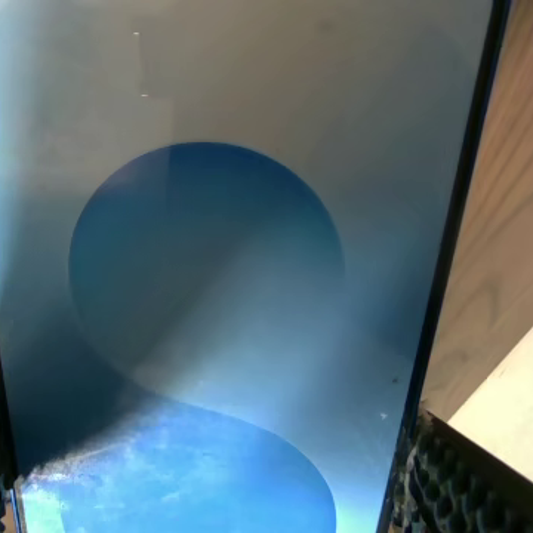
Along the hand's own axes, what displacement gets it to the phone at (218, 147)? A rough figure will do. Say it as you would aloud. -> right zero inches; up two inches; forward zero inches
